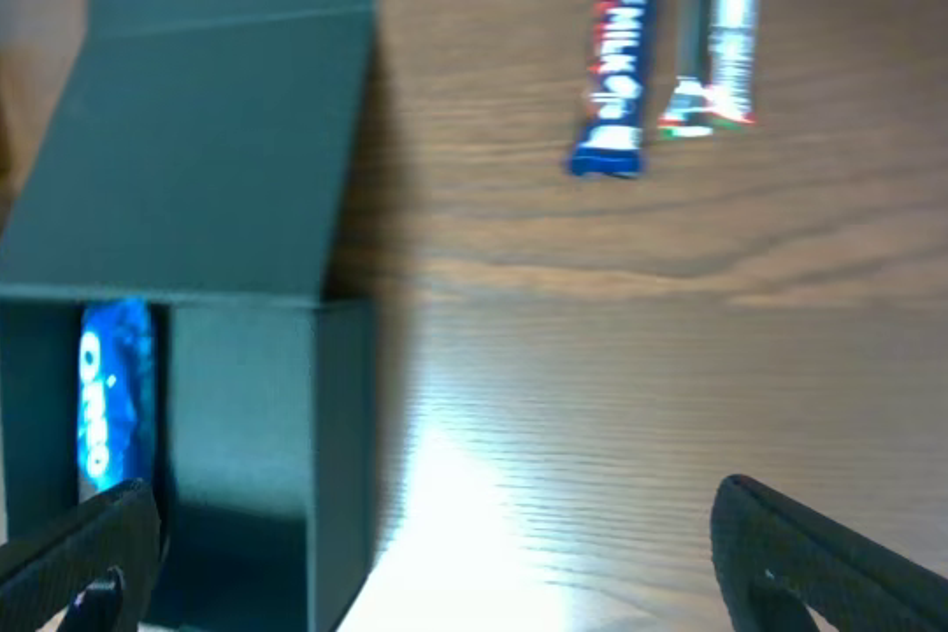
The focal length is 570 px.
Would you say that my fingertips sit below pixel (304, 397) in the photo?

Yes.

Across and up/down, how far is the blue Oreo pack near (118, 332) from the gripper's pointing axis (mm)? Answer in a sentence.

To center the blue Oreo pack near (118, 332) on the tool axis, the gripper moves 191mm to the left and 84mm down.

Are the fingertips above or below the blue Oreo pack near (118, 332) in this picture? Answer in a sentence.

The fingertips appear below the blue Oreo pack near (118, 332) in the picture.

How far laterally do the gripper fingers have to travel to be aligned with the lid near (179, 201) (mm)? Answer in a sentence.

Centering the tool tip on the lid near (179, 201) calls for a sideways translation of 134mm to the left.

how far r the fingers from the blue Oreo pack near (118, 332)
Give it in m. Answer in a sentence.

The blue Oreo pack near (118, 332) lies roughly 0.317m from the fingertips.

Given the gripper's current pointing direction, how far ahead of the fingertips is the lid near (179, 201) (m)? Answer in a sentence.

Ignoring sideways offset, the lid near (179, 201) is ahead of the fingertips along the approach axis by 0.229m.

